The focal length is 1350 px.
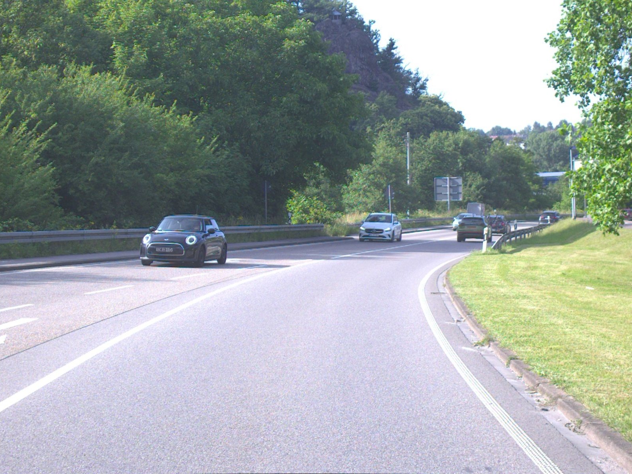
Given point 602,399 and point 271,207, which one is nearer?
point 602,399

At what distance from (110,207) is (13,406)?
36.1 metres

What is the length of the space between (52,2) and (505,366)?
49539 millimetres

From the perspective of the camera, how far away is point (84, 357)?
13.9 metres

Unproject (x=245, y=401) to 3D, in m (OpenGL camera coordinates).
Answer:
(-0.57, -1.31, -10.88)

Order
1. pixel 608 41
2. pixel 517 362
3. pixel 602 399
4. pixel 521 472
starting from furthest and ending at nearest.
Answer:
pixel 608 41
pixel 517 362
pixel 602 399
pixel 521 472

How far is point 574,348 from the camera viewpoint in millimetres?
14352

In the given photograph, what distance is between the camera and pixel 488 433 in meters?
9.49

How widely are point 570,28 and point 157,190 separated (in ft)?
77.3

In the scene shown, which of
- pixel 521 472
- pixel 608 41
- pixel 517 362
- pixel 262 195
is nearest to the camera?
pixel 521 472

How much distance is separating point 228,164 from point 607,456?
5023 cm

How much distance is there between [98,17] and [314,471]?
5771cm

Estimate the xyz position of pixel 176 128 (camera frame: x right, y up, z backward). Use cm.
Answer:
(-549, 422, -5311)

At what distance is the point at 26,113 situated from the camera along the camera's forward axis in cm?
4638

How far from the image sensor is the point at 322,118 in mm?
67487

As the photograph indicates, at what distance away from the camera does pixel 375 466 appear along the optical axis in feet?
26.8

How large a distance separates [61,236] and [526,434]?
102 feet

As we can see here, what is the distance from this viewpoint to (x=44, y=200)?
129ft

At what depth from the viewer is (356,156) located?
2699 inches

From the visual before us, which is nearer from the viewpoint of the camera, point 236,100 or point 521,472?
point 521,472

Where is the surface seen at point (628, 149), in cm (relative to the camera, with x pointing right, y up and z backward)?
(708, 198, -3081)

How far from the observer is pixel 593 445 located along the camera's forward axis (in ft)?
29.9
